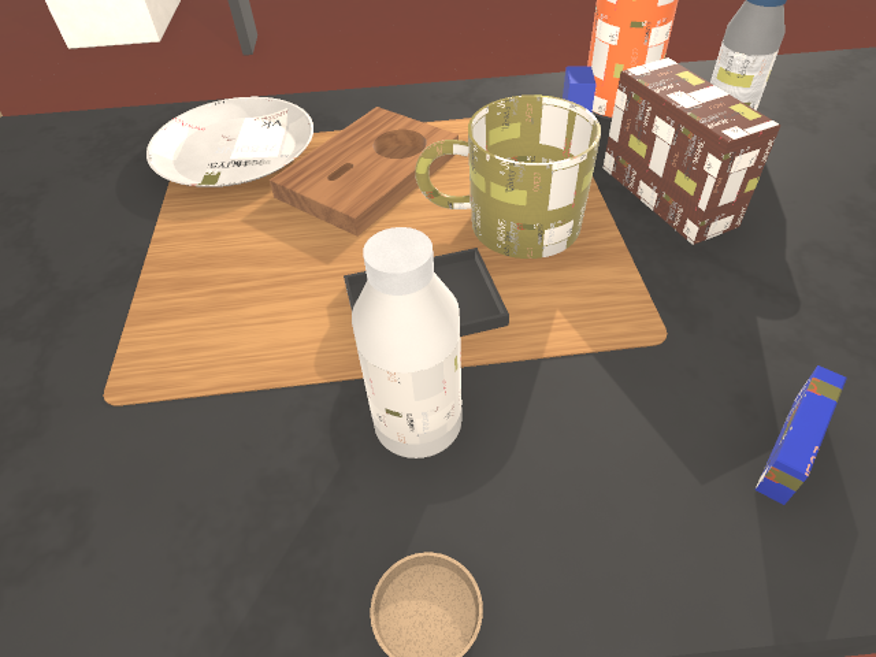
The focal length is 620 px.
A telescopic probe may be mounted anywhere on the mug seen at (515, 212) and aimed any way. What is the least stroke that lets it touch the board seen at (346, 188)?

around 0.035 meters

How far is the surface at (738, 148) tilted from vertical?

around 0 degrees

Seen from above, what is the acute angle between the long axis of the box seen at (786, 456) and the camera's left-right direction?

around 53 degrees

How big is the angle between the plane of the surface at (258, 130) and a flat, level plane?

around 0 degrees

